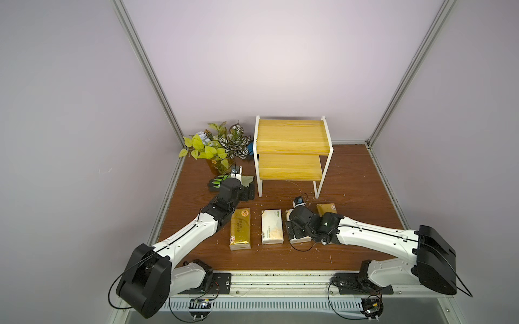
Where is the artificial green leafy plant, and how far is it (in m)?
(219, 142), 0.848 m
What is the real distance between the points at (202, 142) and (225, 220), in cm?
43.7
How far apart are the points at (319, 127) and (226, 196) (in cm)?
49.6
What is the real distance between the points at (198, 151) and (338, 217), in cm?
66.2
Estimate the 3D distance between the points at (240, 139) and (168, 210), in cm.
49.8
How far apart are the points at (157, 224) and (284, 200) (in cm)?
63.6
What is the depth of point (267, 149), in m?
0.75
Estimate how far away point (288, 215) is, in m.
0.66
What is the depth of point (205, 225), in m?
0.56
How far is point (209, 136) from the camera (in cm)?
100.5
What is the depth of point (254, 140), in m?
0.75
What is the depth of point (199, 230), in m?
0.54
